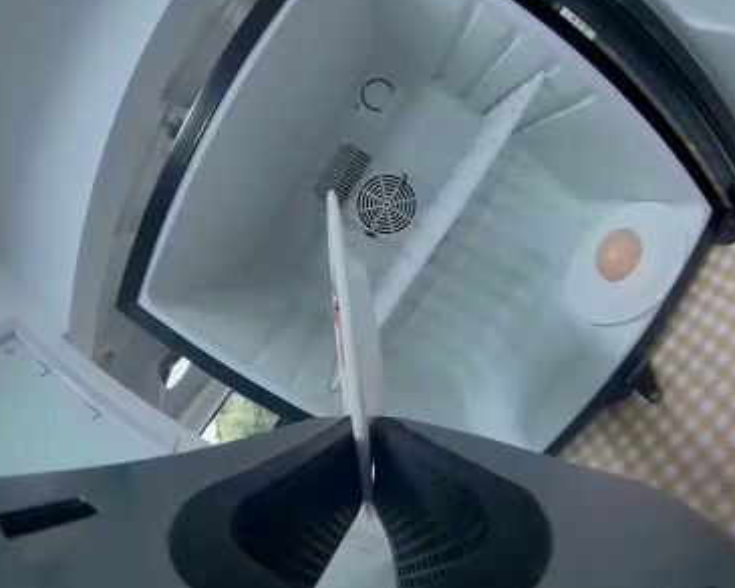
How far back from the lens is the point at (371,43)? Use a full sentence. The distance between the lens and the point at (371,43) is 29.8 centimetres.
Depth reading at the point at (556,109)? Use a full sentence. From the viewpoint of this photo, the point at (556,109) is 24.2 centimetres away.
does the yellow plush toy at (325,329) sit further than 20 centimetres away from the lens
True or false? I can't spot any yellow plush toy.
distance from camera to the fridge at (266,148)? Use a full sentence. In this image, the depth of the fridge at (266,148) is roughly 27.9 centimetres.
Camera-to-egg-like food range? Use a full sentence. The egg-like food is at a depth of 26.8 centimetres.
